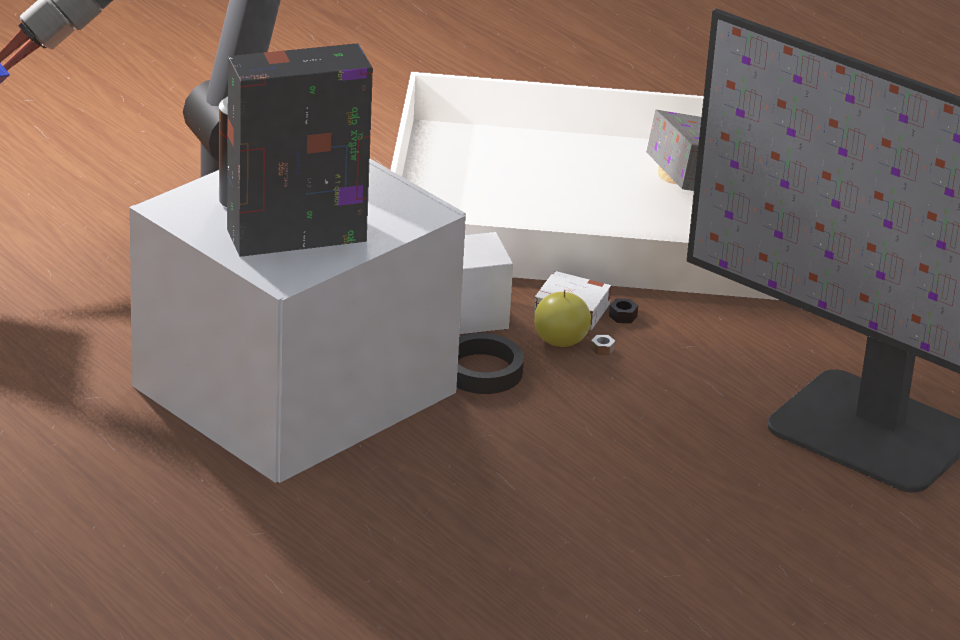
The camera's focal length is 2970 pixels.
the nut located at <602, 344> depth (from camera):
3.73 m
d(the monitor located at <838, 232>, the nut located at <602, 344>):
0.37 m
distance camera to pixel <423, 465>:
3.52 m
